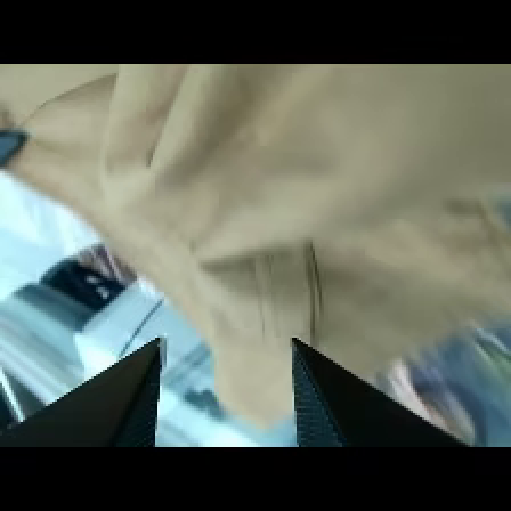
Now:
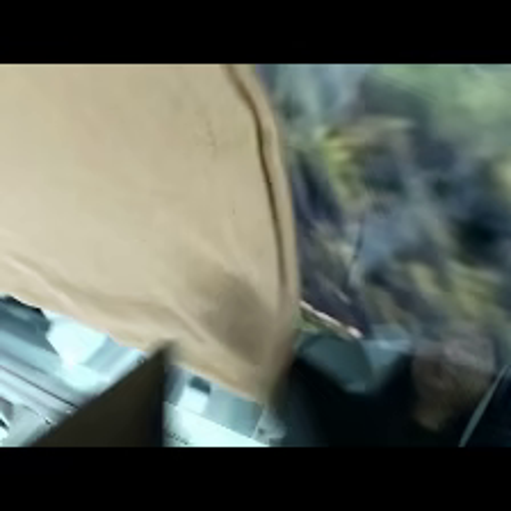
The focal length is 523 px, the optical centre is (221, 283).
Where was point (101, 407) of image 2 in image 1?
on the gripper
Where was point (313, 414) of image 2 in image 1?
on the gripper
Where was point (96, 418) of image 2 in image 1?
on the gripper
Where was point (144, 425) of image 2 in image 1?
on the gripper
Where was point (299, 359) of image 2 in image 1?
on the gripper
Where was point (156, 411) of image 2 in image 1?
on the gripper
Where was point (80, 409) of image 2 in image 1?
on the gripper
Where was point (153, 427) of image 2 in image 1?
on the gripper
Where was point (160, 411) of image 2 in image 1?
on the gripper
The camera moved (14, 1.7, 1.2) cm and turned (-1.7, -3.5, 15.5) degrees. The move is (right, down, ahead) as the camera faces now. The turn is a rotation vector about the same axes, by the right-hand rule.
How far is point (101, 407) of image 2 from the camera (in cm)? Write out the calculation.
Match in image 1: it moves with the camera, so can't triangulate
Depth by eye ≈ 13.7 cm
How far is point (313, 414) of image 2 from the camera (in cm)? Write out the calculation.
Match in image 1: it moves with the camera, so can't triangulate
Depth by eye ≈ 14.0 cm
